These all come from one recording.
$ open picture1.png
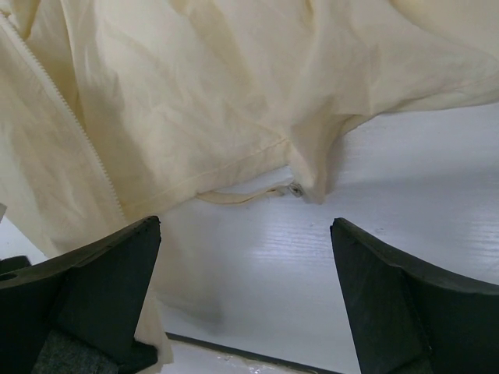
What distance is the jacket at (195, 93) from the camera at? roughly 242 millimetres
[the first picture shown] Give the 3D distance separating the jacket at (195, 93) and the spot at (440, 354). roughly 226 millimetres
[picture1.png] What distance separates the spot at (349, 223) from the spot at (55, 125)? roughly 230 millimetres
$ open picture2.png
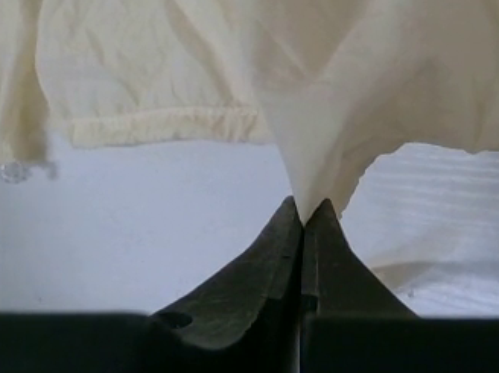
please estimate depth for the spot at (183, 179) roughly 315 millimetres
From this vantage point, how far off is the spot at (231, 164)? roughly 286 millimetres
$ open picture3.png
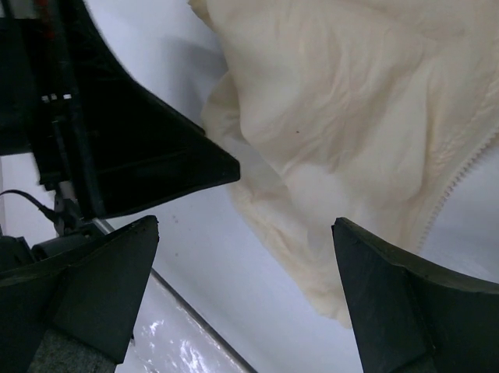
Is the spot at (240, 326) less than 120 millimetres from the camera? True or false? false
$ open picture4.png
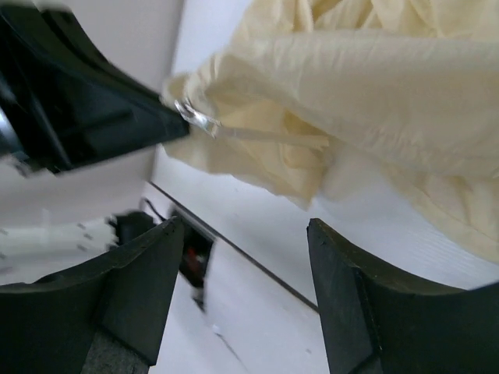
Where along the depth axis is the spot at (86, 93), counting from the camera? roughly 182 millimetres
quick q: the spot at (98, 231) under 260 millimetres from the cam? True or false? false
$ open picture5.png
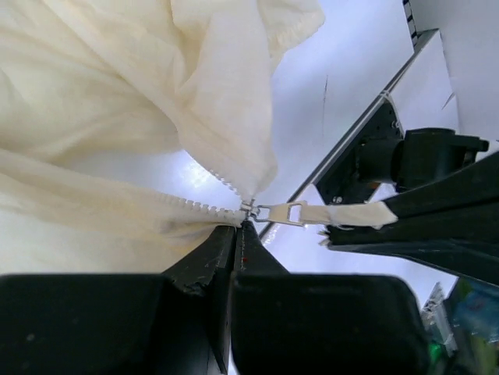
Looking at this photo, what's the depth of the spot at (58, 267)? roughly 238 millimetres
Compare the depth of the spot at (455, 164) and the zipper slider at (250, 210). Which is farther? the spot at (455, 164)
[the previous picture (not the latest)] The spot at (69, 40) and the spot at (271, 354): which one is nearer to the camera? the spot at (69, 40)
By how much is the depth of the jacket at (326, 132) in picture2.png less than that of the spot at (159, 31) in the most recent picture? 107 millimetres
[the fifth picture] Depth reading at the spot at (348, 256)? roughly 492 millimetres
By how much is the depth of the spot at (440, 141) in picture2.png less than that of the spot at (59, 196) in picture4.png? 537 millimetres
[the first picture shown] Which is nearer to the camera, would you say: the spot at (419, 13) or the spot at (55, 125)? the spot at (419, 13)
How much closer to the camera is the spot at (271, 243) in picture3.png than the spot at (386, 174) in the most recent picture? 162 millimetres
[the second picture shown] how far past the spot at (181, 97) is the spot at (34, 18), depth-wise roughly 57 millimetres
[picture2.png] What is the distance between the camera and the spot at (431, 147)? roughly 210 millimetres
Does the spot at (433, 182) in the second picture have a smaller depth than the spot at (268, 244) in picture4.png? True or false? true
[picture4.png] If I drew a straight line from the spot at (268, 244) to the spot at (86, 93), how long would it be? roughly 305 millimetres
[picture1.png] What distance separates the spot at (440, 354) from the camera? roughly 64 millimetres
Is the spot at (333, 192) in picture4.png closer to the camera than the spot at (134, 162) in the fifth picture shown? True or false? false
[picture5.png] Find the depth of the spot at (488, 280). roughly 117 millimetres
